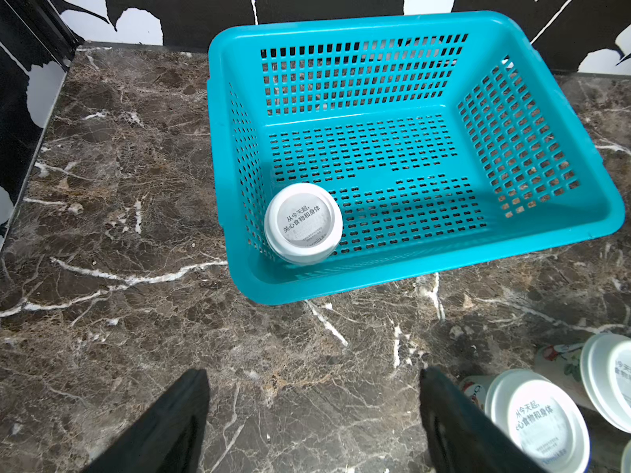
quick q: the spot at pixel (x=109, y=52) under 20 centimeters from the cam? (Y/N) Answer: N
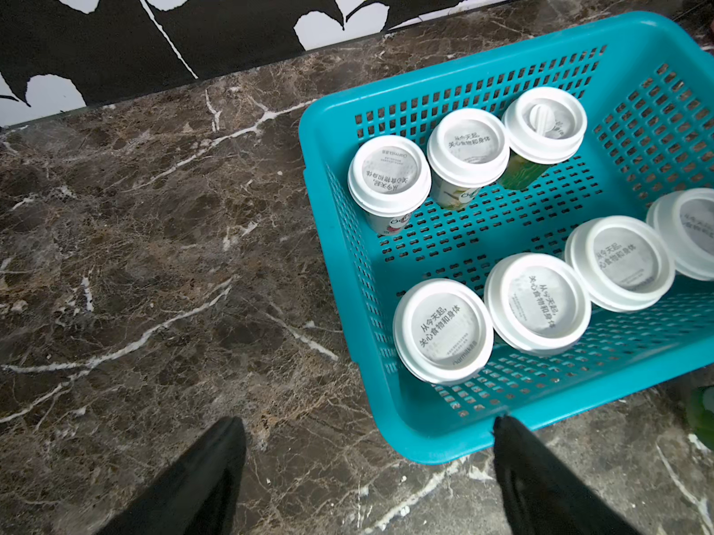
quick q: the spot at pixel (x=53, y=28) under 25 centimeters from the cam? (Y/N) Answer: N
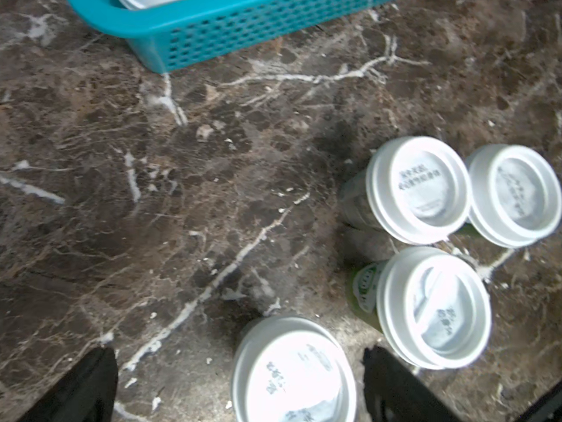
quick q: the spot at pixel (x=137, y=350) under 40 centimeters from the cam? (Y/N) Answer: Y
